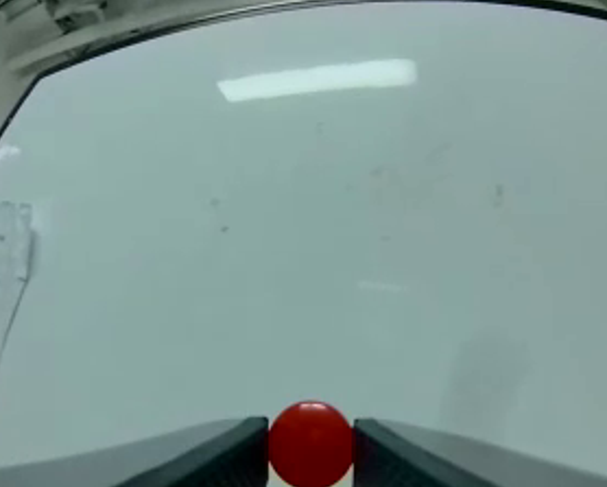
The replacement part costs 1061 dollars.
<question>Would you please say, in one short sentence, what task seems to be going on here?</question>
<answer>A round, glossy red object seems to be being moved or placed at a large, smooth white surface.</answer>
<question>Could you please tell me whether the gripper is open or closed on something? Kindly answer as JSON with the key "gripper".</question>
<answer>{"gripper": "closed"}</answer>
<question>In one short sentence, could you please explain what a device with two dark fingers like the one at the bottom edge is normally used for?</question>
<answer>It is normally used for picking up and handling objects.</answer>
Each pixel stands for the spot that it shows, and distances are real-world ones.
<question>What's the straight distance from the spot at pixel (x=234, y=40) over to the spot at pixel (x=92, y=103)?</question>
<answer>18.0 centimeters</answer>
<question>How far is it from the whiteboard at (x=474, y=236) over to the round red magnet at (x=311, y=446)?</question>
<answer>13.7 centimeters</answer>
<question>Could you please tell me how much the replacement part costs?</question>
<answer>1061 dollars</answer>
